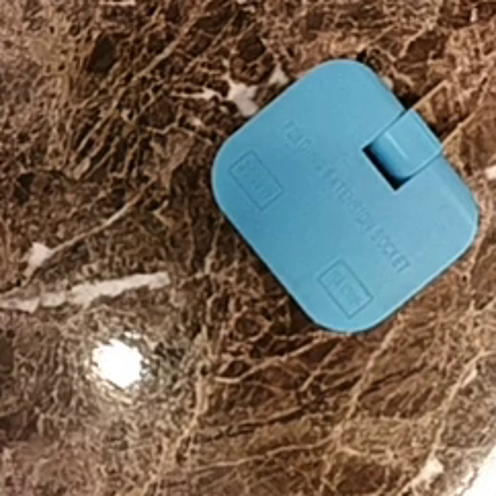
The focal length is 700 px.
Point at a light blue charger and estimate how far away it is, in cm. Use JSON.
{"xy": [337, 183], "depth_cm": 18.6}
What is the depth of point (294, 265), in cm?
18.8
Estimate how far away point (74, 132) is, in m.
0.21
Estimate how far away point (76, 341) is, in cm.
21.4
